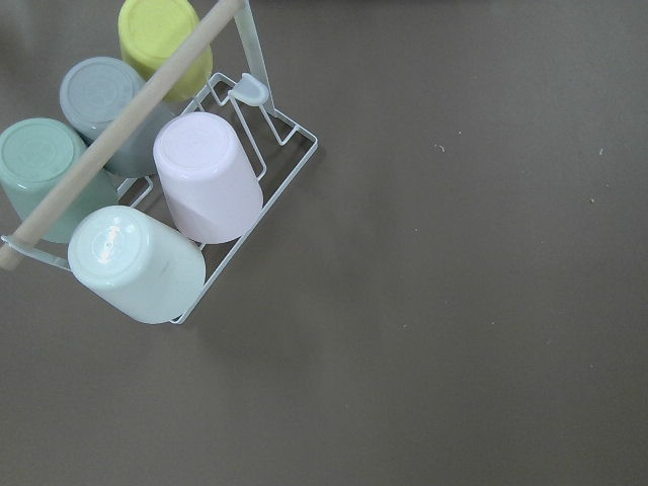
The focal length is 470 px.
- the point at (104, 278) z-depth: 29 centimeters
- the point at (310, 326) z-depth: 45 centimeters
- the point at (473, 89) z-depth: 50 centimeters
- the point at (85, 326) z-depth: 45 centimeters
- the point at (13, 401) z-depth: 43 centimeters
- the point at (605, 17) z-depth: 52 centimeters
